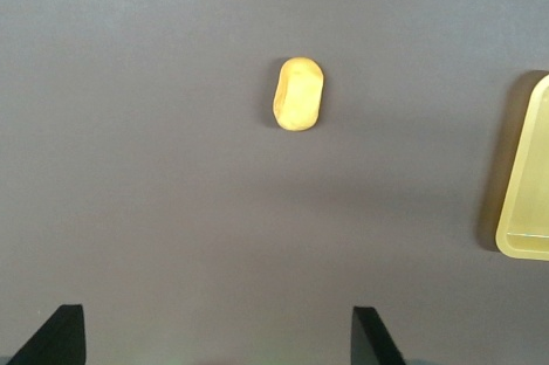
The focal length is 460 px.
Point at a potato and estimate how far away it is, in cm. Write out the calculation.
Pixel: (299, 95)
Edges: (291, 131), (306, 58)
Size in pixels = sqrt((306 - 291)**2 + (131 - 58)**2) = 75 px
Real size ~ 9.4 cm
Depth = focal length * real size / size in pixels = 460 * 9.4 / 75 = 57.7 cm
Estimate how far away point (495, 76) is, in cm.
59.7
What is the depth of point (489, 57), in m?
0.591
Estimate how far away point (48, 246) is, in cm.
68.2
